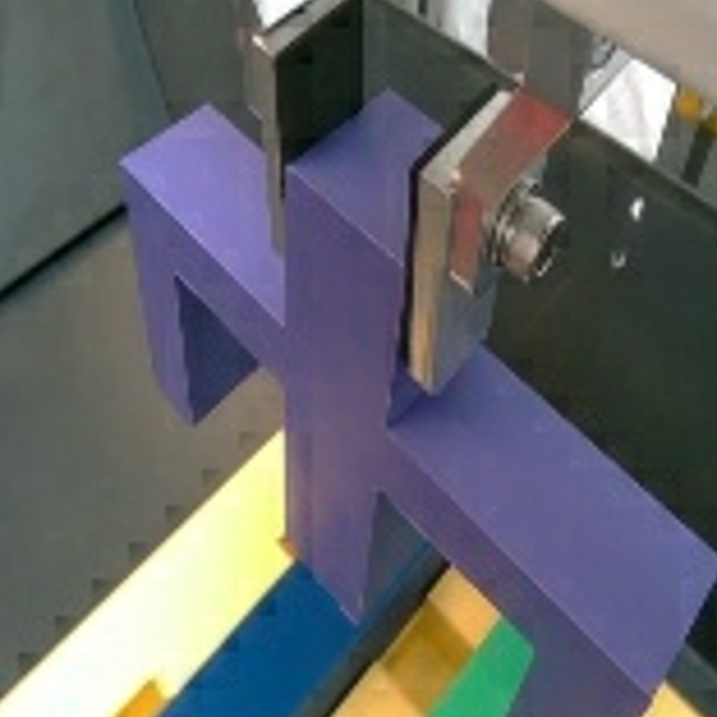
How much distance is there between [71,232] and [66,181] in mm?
27

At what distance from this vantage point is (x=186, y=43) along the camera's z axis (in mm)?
509

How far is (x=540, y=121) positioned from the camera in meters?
0.120

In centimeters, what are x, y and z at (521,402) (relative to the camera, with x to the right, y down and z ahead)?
(3.6, 0.8, 16.2)

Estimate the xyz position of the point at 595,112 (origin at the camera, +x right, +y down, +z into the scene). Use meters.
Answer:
(0.142, -0.111, 0.445)

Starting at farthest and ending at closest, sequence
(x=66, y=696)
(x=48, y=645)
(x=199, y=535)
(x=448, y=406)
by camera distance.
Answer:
(x=48, y=645) → (x=199, y=535) → (x=66, y=696) → (x=448, y=406)

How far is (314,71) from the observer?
0.461ft

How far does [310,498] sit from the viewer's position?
19.2 cm

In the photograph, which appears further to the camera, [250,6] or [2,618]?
[2,618]

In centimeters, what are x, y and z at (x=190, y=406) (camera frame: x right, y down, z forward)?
(-5.3, 1.2, 22.7)

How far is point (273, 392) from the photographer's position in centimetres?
44.5

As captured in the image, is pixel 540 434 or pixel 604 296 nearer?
pixel 540 434

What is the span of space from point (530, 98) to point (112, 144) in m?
0.461

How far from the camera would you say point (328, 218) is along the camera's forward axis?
142 millimetres

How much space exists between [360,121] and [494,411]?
0.055 m

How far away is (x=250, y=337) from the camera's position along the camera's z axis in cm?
18.0

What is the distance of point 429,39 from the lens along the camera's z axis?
0.375 m

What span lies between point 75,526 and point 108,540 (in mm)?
20

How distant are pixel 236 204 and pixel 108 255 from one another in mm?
348

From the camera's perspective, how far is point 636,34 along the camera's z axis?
73mm

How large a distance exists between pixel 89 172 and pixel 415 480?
1.412ft

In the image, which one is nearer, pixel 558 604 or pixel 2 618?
pixel 558 604

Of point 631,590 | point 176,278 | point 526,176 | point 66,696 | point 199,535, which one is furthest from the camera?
point 199,535
